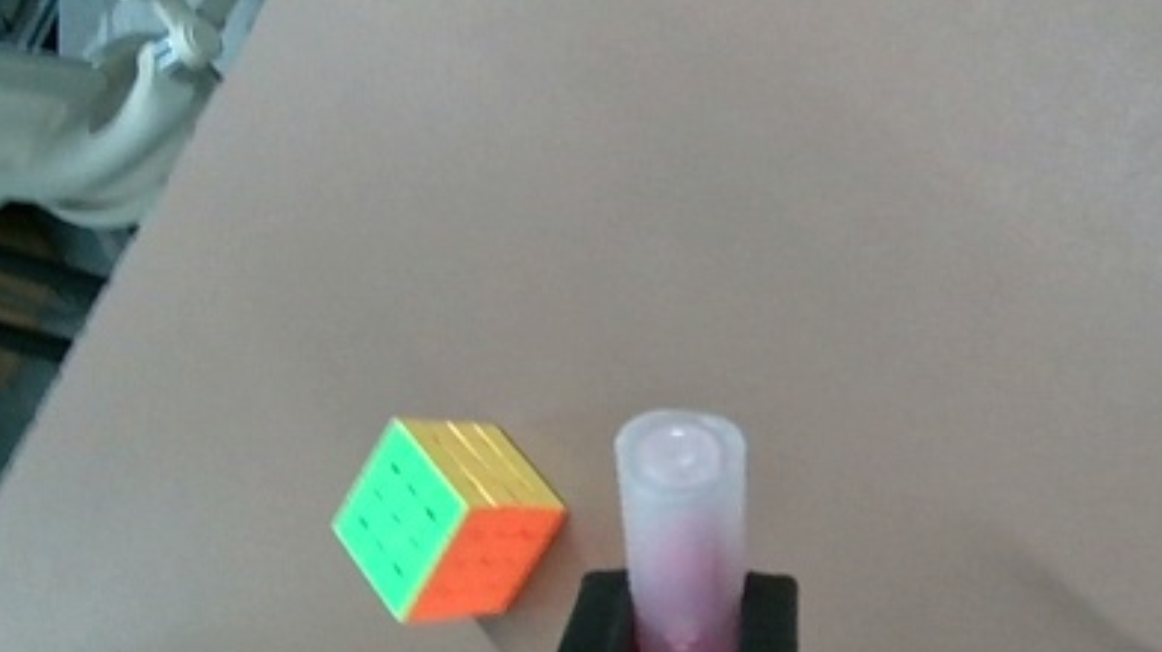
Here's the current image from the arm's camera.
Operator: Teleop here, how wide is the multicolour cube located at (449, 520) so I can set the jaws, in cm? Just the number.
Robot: 8.3
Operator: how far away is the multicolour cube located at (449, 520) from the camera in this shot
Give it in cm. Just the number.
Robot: 45.4
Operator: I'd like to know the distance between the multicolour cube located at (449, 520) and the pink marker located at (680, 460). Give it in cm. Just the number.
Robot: 34.1
